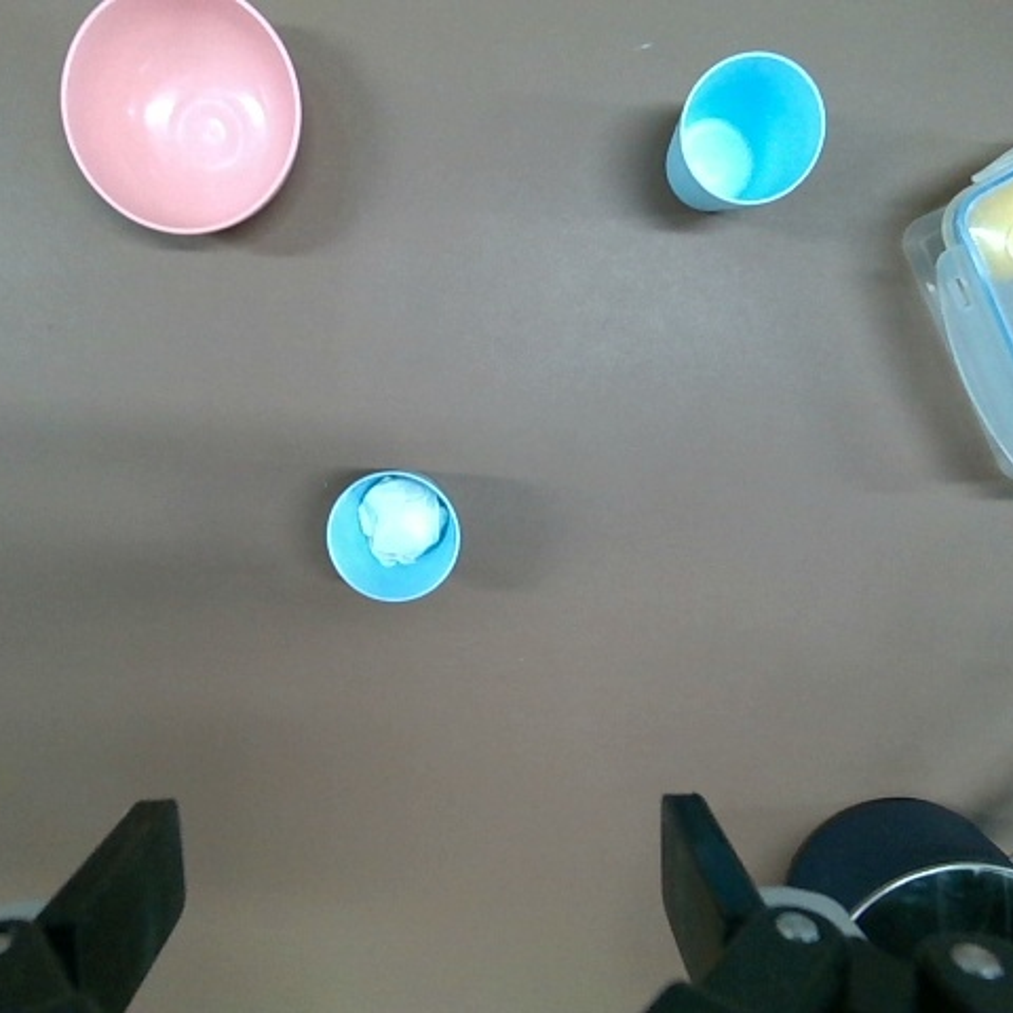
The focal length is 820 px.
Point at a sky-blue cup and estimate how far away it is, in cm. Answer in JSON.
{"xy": [748, 142], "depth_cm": 49.6}
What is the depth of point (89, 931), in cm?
11.5
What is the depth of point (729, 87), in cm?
46.1
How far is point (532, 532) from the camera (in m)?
0.550
